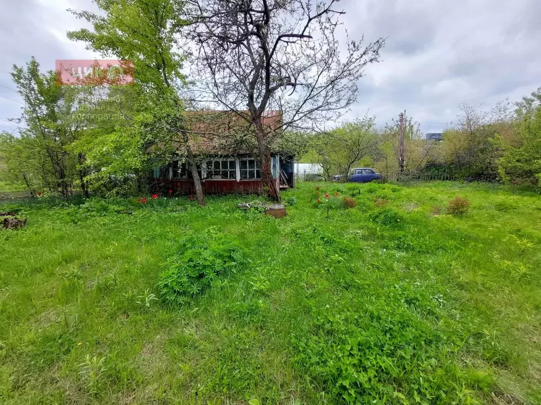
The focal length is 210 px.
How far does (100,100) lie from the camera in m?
6.73

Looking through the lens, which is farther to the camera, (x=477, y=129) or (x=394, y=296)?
(x=477, y=129)

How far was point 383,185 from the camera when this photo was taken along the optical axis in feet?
37.9

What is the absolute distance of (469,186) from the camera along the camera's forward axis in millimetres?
11398

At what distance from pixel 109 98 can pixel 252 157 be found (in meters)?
5.77

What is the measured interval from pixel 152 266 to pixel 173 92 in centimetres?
591

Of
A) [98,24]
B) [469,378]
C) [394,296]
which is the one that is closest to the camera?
[469,378]

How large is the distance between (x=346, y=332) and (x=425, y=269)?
1906 millimetres

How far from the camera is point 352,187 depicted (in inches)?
453

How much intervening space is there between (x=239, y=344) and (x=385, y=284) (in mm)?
1892

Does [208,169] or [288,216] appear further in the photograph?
[208,169]

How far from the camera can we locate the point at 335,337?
1857 mm

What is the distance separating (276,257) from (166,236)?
2.41 metres

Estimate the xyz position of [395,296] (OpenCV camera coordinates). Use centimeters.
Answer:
(140, 105, 234)

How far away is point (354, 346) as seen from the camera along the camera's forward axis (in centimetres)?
169

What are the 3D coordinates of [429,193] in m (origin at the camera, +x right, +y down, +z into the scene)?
(6.83, -0.40, 9.02)

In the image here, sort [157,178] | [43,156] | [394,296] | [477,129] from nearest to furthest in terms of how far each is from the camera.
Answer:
[394,296], [43,156], [157,178], [477,129]

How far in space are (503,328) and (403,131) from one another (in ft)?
49.0

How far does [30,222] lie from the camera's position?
527 cm

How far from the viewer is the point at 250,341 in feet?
6.07

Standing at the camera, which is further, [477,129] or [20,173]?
[477,129]

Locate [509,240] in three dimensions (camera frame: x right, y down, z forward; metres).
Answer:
(4.21, 0.68, 3.70)

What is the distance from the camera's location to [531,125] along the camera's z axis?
8.73 m
